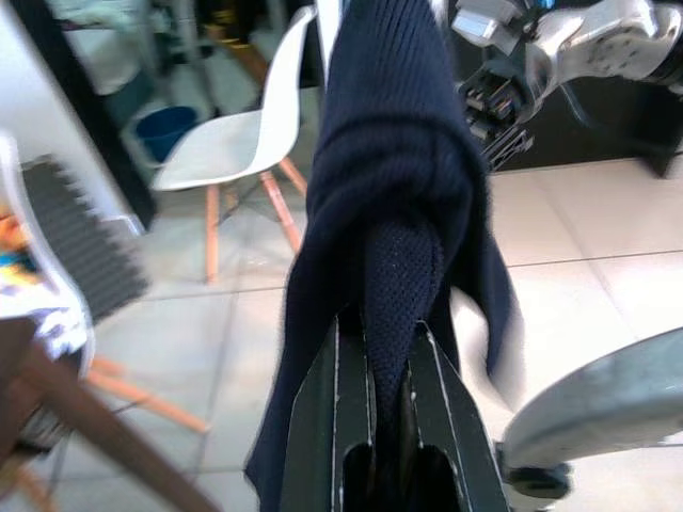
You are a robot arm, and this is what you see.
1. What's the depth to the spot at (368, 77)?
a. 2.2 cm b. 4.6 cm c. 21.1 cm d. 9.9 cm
d
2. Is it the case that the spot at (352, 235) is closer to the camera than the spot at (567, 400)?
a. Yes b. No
a
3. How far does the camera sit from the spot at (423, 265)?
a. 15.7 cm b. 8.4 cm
b
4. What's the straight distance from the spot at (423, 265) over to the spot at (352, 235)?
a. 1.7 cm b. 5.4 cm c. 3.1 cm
a
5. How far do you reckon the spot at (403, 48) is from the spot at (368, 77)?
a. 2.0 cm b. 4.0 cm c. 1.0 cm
c
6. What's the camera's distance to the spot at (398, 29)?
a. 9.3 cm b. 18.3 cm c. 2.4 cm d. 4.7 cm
a
